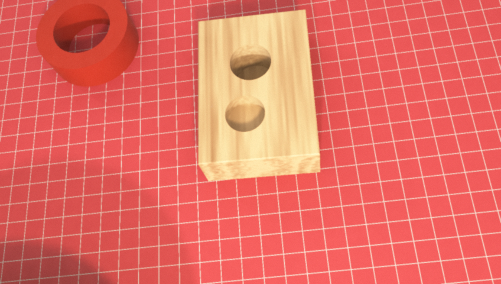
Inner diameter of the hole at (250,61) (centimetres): 2.0cm
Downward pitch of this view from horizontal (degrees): 66 degrees
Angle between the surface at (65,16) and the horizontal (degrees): 88 degrees
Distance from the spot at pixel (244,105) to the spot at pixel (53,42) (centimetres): 11.2cm
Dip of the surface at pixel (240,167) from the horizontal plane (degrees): 90 degrees
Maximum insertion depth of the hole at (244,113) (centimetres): 0.8cm
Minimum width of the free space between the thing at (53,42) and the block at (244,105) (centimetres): 4.0cm
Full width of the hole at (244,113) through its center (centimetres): 1.9cm
